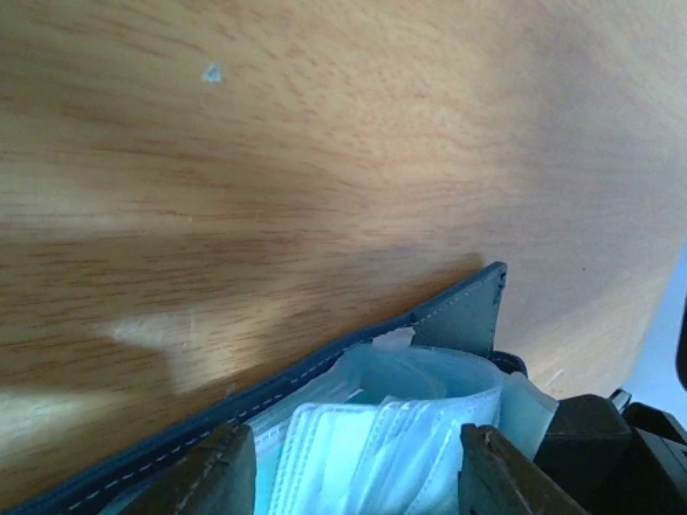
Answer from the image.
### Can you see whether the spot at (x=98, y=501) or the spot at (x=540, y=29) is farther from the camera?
The spot at (x=540, y=29)

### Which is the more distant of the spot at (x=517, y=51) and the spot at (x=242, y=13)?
The spot at (x=517, y=51)

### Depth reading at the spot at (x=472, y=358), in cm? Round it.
14 cm

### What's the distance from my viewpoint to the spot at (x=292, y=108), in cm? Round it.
10 cm

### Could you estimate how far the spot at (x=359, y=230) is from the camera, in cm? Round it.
12 cm

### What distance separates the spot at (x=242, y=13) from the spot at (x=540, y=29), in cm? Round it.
11 cm

